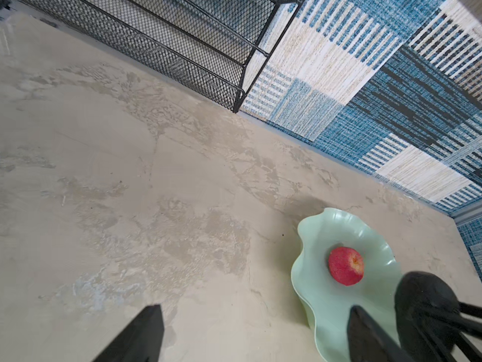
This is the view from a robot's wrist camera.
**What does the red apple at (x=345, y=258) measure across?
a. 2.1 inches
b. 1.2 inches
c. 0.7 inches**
a

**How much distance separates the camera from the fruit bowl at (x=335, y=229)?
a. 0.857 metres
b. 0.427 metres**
b

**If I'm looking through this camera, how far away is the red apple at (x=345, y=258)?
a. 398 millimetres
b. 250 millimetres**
a

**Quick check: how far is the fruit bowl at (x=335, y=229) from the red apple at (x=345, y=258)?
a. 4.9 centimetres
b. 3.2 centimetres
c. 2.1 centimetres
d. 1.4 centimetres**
a

